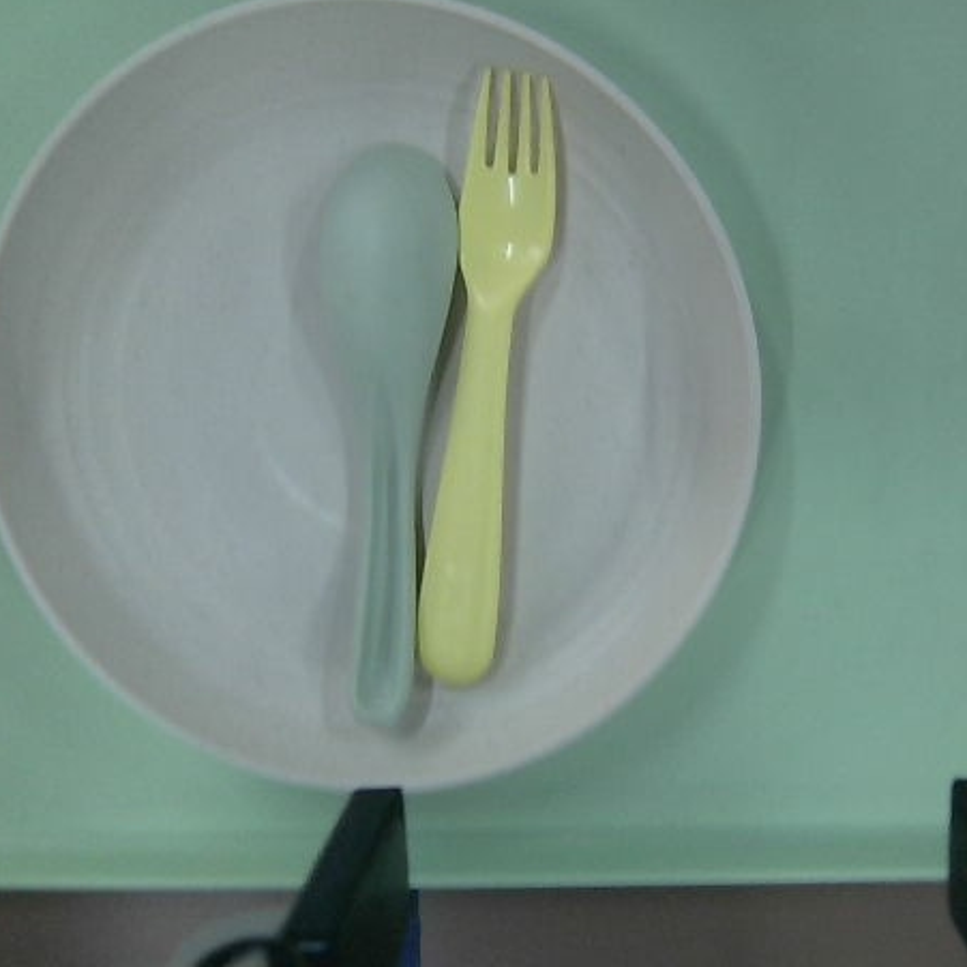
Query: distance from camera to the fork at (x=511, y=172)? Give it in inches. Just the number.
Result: 10.4
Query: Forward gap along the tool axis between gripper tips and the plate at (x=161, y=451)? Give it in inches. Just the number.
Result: 4.8
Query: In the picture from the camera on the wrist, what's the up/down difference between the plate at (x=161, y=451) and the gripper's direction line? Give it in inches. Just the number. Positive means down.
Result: -1.8
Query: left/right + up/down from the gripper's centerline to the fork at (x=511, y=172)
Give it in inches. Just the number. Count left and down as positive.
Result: (1.4, -4.8)
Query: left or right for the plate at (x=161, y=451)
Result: left
